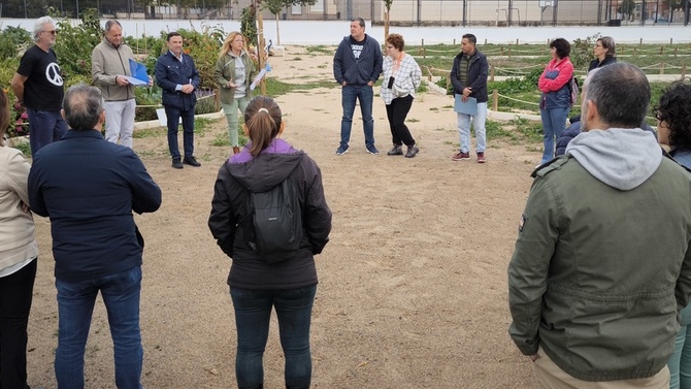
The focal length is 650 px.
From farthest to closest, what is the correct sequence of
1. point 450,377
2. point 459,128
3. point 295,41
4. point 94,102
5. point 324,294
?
point 295,41 > point 459,128 > point 324,294 > point 450,377 > point 94,102

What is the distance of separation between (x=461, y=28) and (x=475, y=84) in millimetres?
32630

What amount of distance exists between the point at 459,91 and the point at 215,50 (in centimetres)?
927

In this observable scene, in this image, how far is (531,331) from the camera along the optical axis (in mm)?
2280

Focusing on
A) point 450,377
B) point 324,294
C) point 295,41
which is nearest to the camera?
point 450,377

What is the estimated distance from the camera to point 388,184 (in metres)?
8.34

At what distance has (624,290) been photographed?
2152 millimetres

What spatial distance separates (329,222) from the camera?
3.12m

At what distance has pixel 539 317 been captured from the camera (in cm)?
228

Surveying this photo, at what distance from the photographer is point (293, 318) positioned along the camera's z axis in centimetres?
316

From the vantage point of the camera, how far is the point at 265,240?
9.46 ft

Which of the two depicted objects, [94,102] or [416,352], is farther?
[416,352]

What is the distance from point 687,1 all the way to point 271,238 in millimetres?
43110

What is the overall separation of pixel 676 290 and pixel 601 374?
0.52 m

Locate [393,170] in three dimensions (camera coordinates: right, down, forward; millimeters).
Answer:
(671, -333, 8995)

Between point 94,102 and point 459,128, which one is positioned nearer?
point 94,102

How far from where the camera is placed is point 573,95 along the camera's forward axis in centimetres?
833

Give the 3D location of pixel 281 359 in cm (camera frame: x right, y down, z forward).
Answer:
(-41, 105, 422)

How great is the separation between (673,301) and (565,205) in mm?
600

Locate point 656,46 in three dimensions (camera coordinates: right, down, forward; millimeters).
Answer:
(16865, -7992, 34008)

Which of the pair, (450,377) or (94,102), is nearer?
(94,102)

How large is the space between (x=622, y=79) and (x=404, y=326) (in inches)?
113

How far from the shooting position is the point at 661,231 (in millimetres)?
2138
